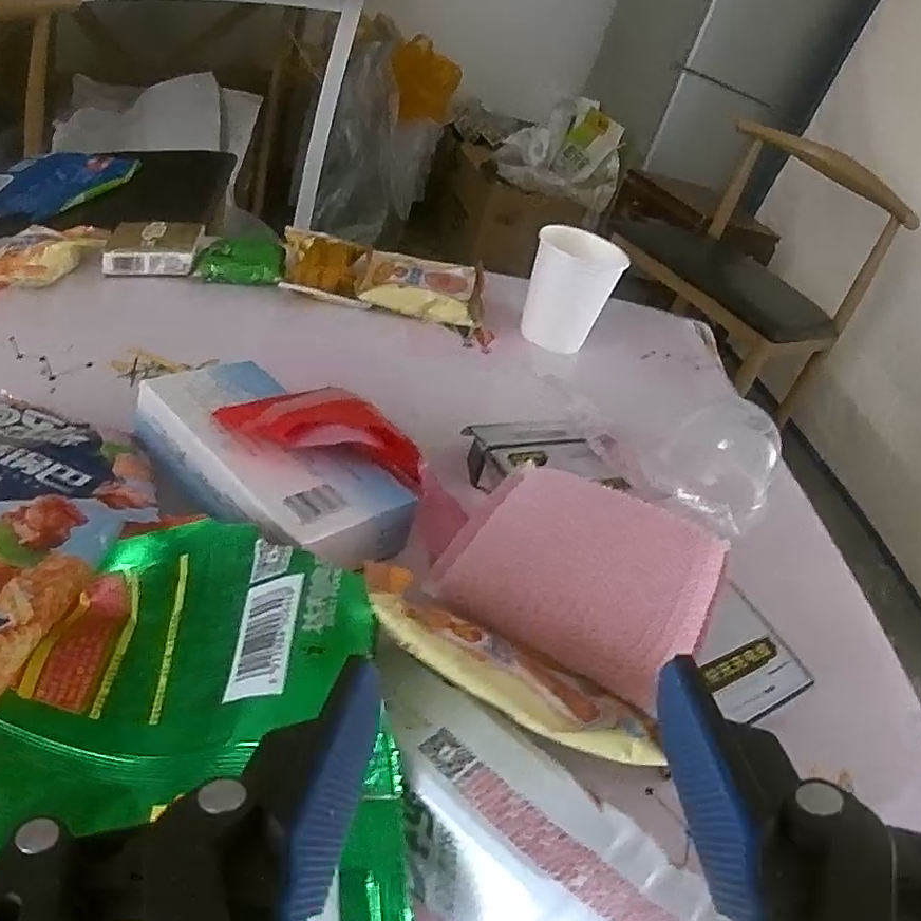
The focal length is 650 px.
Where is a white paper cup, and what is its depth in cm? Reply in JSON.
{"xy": [575, 287], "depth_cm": 44.2}
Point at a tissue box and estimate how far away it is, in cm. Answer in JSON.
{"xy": [279, 462], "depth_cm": 25.5}
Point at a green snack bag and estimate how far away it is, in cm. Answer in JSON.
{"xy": [173, 652], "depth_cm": 19.1}
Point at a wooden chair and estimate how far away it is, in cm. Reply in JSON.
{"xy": [765, 271], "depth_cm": 116.6}
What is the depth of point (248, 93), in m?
1.21
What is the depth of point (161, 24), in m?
1.23
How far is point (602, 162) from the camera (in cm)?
162.4
